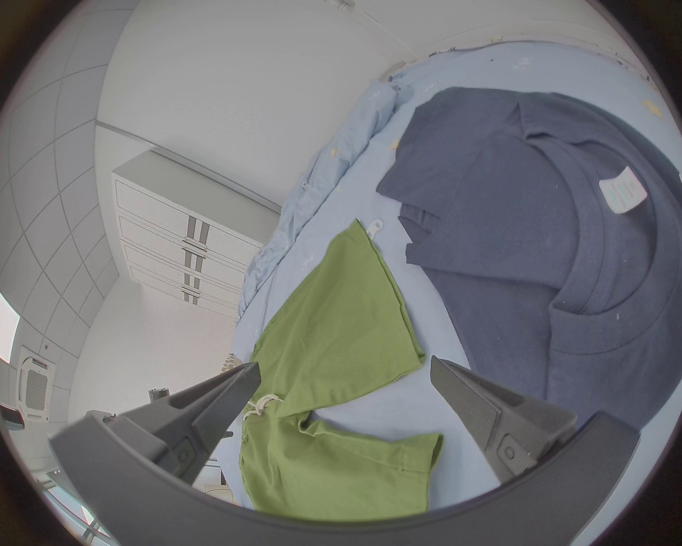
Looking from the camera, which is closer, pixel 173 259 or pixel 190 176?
pixel 190 176

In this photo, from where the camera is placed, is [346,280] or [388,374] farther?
[346,280]

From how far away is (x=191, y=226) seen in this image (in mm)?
1197

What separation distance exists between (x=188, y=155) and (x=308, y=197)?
159.4 cm

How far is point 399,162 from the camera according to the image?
0.266 metres

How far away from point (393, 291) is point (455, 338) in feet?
0.276

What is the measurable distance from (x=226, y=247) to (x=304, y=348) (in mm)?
1461

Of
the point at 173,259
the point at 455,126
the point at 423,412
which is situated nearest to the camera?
the point at 423,412

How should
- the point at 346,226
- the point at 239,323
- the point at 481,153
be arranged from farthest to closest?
the point at 239,323
the point at 346,226
the point at 481,153

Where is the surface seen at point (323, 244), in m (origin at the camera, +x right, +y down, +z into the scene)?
(-0.040, -0.070, 0.429)

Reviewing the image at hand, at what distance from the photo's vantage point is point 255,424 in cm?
30.3

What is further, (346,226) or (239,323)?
(239,323)

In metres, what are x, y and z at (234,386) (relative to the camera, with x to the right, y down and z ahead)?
(-0.045, 0.048, 0.065)

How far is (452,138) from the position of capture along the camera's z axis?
0.608 feet

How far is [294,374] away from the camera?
283mm

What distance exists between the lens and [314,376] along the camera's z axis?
23.0 centimetres

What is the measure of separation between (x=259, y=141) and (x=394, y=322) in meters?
1.693

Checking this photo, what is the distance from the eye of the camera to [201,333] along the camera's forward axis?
2.092 m

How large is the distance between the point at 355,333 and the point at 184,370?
299.9cm

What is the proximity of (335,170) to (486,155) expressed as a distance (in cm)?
46.3

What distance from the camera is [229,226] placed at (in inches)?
49.94

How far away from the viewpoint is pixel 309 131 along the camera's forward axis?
1207 millimetres

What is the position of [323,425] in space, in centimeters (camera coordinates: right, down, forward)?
(-1.9, 16.7, 16.8)
